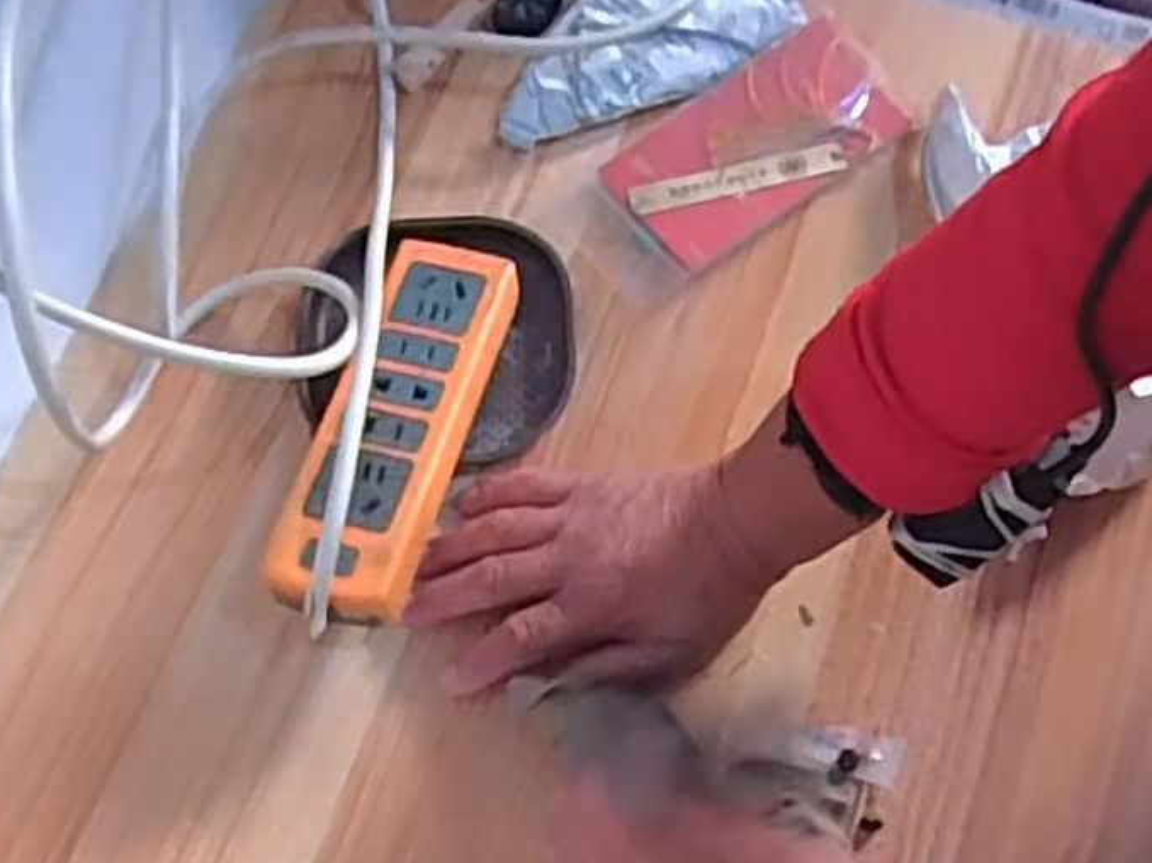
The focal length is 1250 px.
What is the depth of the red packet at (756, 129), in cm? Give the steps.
Edge pixels: (635, 226), (876, 63)
Physical size ≈ 14.1 cm
Size in pixels = √((876 − 635)² + (226 − 63)²) = 291 px
Depth = focal length × physical size / size in pixels = 1250 × 14.1 / 291 = 60.6 cm
